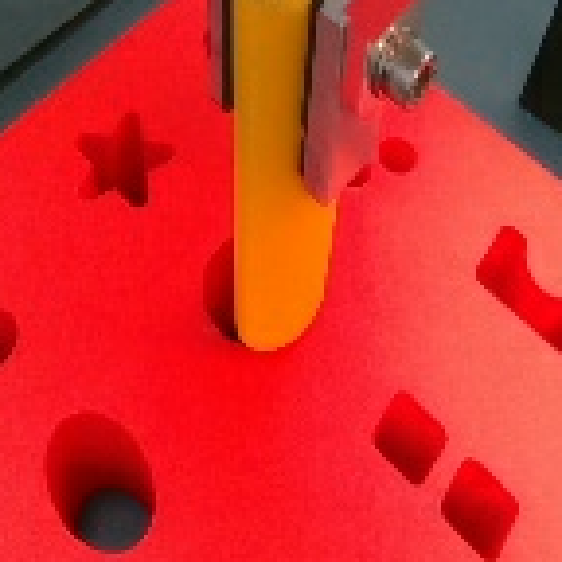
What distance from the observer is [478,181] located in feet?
0.79

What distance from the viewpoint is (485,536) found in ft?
0.66

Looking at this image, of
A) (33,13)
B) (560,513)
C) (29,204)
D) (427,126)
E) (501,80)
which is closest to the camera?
(560,513)

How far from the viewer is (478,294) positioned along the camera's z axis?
0.22 metres

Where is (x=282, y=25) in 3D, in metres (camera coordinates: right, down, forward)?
(0.000, -0.038, 0.119)

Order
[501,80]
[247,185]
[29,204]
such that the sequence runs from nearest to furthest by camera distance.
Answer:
[247,185] → [29,204] → [501,80]

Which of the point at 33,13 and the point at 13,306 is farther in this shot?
the point at 33,13

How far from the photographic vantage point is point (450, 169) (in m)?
0.24

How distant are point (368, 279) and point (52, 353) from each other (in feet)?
0.35

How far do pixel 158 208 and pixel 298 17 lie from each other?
115mm

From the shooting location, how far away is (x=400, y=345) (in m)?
0.21

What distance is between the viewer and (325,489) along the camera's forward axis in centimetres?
18.3

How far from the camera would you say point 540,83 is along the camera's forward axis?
323 millimetres

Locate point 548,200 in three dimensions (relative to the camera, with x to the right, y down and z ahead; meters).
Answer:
(0.103, -0.023, 0.240)

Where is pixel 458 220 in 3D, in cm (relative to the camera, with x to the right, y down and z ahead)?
(6.6, -1.7, 23.1)

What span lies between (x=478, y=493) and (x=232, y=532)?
79 mm

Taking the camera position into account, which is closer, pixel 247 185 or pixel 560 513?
pixel 247 185

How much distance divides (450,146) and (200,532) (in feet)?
0.49

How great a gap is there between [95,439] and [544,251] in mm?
167

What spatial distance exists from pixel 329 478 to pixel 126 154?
0.428 ft

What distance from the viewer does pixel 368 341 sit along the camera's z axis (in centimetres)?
20.6

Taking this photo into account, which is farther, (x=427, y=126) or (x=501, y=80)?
(x=501, y=80)

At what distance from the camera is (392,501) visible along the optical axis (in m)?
0.18
